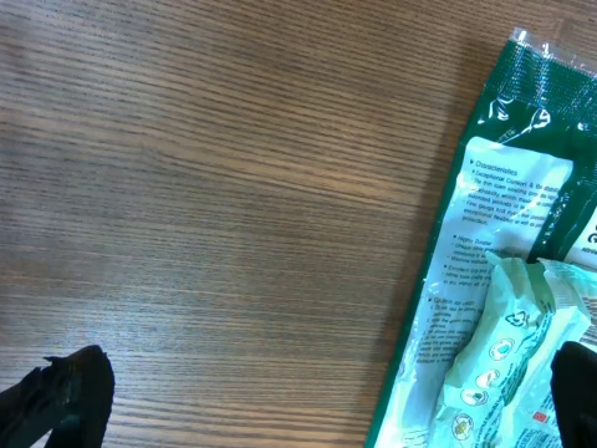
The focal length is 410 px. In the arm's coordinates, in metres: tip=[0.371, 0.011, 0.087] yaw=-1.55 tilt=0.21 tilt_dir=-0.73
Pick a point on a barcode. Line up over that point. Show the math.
Barcode: at (596, 335)
Spot straight below the gripper: (309, 234)
Offset right in the image ~ 0.129 m
Offset up in the image ~ -0.042 m
Image right, in the arm's axes = (cos(yaw), sin(yaw)) = (cos(-1.55), sin(-1.55)) = (0.021, -1.000)
Image up, in the arm's axes = (-sin(yaw), cos(yaw)) = (1.000, 0.021)
Move = offset right * image right + offset up * image up = 0.129 * (0.021, -1.000) + (-0.042) * (1.000, 0.021) = (-0.039, -0.130) m
New position = tip + move = (0.371, 0.011) + (-0.039, -0.130) = (0.332, -0.119) m
Length of the move = sqrt((-0.039)**2 + (-0.130)**2) = 0.136 m
Lined up before moving (within 0.02 m)? 0.136 >= 0.02, so no
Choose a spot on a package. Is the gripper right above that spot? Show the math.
Package: at (587, 163)
Spot straight below the gripper: (309, 234)
Offset right in the image ~ 0.128 m
Offset up in the image ~ 0.033 m
Image right, in the arm's axes = (cos(yaw), sin(yaw)) = (cos(-1.55), sin(-1.55)) = (0.021, -1.000)
Image up, in the arm's axes = (-sin(yaw), cos(yaw)) = (1.000, 0.021)
Move = offset right * image right + offset up * image up = 0.128 * (0.021, -1.000) + 0.033 * (1.000, 0.021) = (0.036, -0.127) m
New position = tip + move = (0.371, 0.011) + (0.036, -0.127) = (0.407, -0.116) m
Length of the move = sqrt(0.036**2 + (-0.127)**2) = 0.132 m
Lined up (within 0.02 m)? 0.132 >= 0.02, so no
